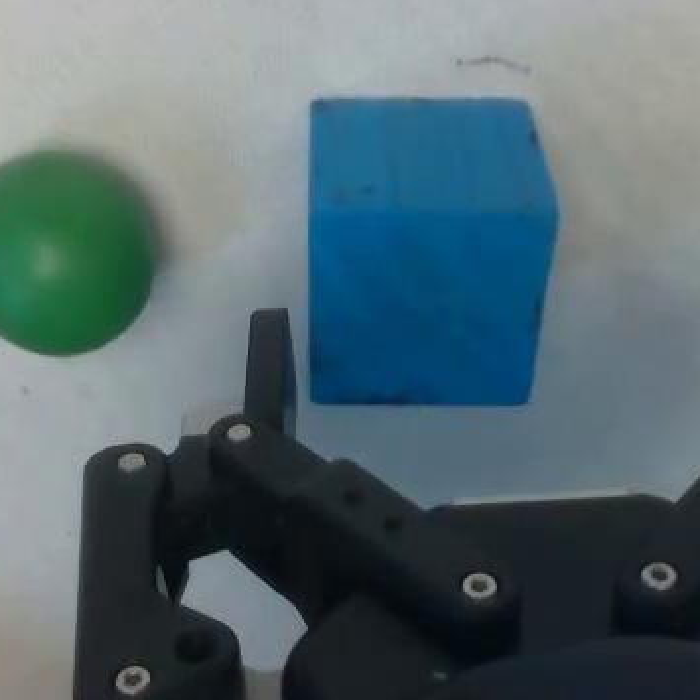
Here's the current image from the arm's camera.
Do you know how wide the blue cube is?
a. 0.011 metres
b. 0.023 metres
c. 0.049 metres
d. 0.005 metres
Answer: c.
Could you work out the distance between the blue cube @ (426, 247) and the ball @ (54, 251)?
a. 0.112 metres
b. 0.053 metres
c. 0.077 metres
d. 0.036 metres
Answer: c.
